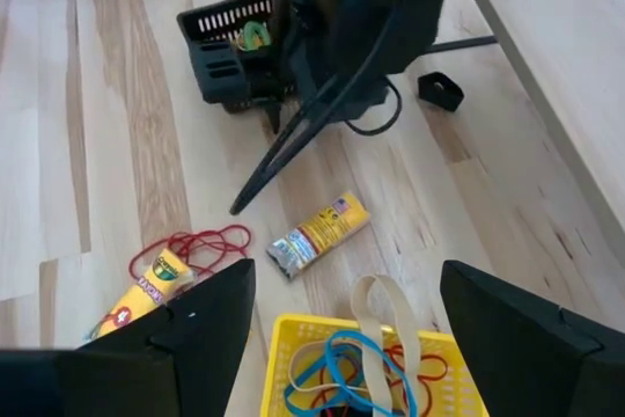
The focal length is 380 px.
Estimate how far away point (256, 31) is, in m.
0.31
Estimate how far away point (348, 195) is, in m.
0.35
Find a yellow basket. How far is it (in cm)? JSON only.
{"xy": [299, 329], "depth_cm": 28.2}
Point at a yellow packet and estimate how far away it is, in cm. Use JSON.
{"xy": [322, 232], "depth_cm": 33.2}
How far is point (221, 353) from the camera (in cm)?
7.9
